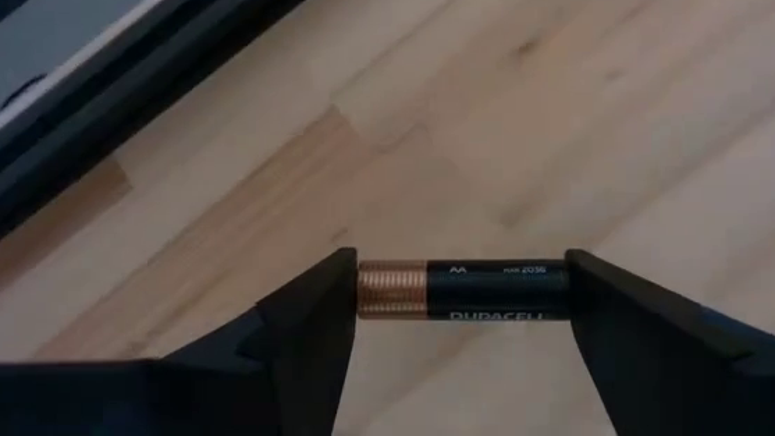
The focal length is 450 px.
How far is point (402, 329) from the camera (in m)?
0.149
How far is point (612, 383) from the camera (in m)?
0.083
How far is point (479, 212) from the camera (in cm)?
15.0
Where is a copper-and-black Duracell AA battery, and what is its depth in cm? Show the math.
Pixel: (465, 291)
Edge pixels: (463, 261), (463, 319)
Span in pixels = 319 - 261 = 58 px
Physical span ~ 1.3 cm
Distance from the camera = focal length * physical span / span in pixels = 450 * 1.3 / 58 = 10.1 cm
